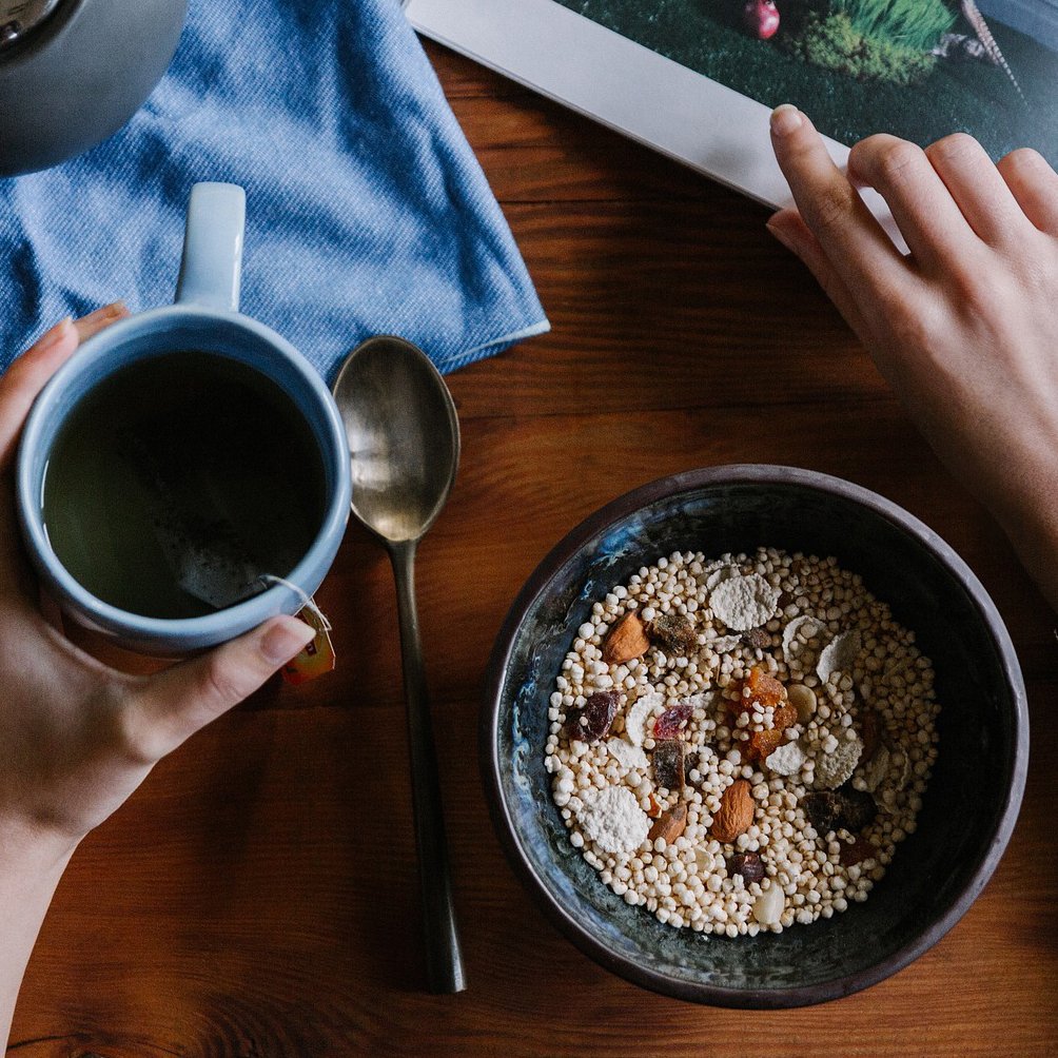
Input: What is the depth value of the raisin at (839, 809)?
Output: 18.7 inches
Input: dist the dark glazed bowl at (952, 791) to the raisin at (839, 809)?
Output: 1.3 inches
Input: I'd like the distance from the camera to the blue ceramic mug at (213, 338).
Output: 16.4 inches
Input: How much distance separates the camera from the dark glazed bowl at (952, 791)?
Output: 18.3 inches
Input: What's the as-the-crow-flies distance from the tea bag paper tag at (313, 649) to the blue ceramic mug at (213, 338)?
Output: 4.0 inches
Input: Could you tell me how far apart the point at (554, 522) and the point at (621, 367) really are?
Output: 2.0 inches
